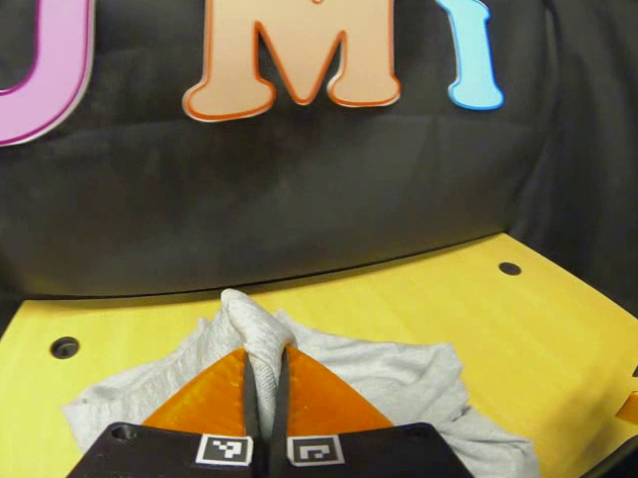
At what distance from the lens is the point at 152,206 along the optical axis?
1.258 ft

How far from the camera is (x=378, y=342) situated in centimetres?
40.9

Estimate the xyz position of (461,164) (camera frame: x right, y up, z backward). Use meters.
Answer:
(0.276, 0.152, -0.560)

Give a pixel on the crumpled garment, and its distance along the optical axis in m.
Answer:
(402, 386), 0.334 m

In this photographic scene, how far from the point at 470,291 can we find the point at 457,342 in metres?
0.145

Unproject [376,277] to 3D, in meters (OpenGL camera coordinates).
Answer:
(0.104, -0.079, -0.572)

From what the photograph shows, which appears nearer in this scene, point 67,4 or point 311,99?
point 67,4

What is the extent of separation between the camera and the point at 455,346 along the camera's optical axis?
42.2 cm

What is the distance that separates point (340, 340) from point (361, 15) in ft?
1.685

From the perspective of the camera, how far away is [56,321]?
0.376m

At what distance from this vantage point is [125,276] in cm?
42.4

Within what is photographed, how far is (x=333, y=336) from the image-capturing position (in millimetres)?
422

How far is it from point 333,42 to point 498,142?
42.6 cm

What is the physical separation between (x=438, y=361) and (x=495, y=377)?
0.103 m

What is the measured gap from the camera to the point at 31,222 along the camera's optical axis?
311 mm

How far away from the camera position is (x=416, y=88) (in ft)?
1.455

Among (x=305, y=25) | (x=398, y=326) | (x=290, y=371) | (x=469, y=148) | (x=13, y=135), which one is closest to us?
(x=290, y=371)

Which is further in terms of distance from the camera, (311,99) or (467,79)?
(467,79)
